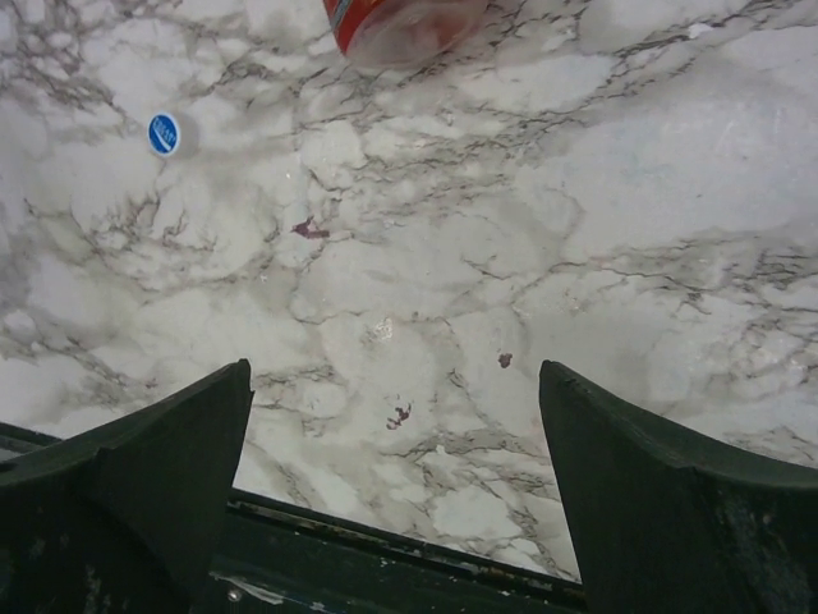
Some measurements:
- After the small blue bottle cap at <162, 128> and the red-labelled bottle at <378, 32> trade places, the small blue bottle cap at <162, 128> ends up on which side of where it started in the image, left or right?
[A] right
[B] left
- A
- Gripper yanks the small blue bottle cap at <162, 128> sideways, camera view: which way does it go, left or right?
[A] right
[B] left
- A
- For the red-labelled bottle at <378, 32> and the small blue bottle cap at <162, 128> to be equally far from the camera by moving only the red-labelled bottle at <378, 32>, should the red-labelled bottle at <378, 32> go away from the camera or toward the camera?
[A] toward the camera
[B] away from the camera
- B
